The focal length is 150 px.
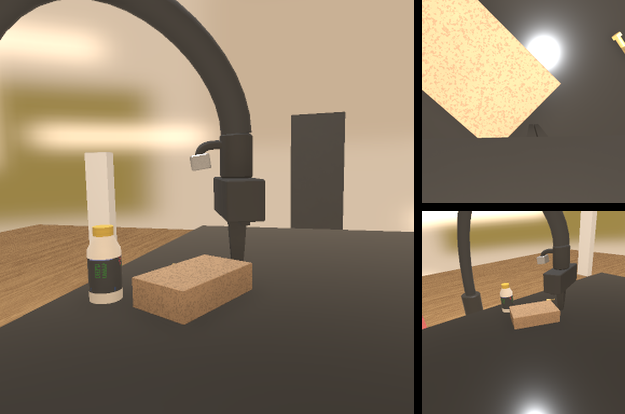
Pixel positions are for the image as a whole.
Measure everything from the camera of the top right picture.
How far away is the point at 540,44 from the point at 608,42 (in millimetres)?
81

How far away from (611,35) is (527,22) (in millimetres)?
99

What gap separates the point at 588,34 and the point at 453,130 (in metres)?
0.202

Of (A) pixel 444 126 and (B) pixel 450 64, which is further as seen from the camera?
(A) pixel 444 126

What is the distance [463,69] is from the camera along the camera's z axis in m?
0.138

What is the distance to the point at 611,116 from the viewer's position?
0.629 ft

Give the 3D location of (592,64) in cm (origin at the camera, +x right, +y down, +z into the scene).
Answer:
(8.4, -4.5, 18.2)

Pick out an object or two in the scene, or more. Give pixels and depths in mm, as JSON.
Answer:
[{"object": "box", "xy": [479, 68], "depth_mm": 138}, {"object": "bolt", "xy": [619, 40], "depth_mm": 171}]

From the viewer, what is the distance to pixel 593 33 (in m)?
0.176

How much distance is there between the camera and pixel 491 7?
0.559ft

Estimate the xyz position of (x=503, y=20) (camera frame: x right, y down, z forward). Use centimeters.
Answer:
(-2.2, -9.4, 17.3)

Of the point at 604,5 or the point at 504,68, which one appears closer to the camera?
the point at 504,68

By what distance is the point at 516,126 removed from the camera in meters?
0.147

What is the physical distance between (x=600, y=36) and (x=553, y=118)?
4.43 inches

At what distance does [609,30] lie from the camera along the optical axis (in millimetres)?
176

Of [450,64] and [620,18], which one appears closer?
[450,64]

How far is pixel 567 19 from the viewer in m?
0.174

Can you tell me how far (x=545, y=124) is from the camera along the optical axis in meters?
0.192
